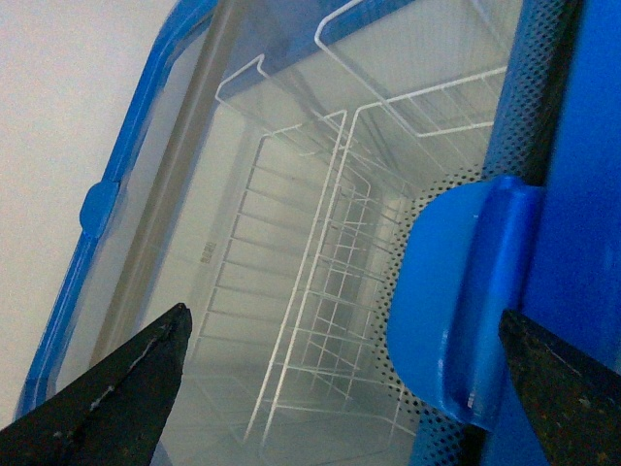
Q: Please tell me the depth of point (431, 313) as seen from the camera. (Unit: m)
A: About 0.119 meters from the camera.
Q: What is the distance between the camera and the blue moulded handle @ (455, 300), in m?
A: About 0.114 meters.
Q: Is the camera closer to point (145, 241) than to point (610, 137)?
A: No
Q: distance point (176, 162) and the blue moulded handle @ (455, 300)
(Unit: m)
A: About 0.241 meters.
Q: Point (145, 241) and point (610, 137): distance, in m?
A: Close to 0.271 meters.
